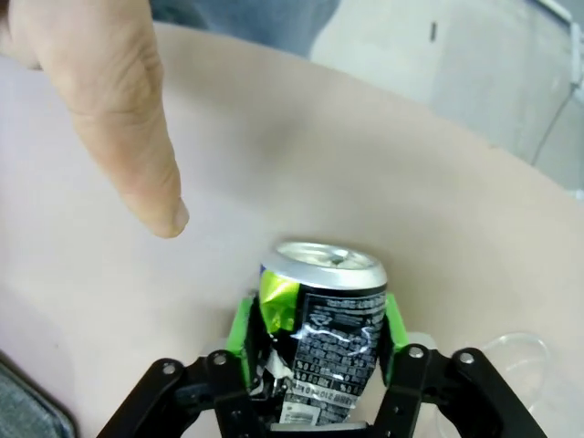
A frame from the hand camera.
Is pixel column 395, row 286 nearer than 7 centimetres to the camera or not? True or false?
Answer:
false
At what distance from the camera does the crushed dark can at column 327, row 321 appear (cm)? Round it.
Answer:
11
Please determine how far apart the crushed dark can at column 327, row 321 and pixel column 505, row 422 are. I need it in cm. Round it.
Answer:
7
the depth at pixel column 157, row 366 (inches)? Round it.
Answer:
4
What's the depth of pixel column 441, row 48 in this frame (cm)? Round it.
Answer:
102
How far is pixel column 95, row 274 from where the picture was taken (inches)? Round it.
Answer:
6
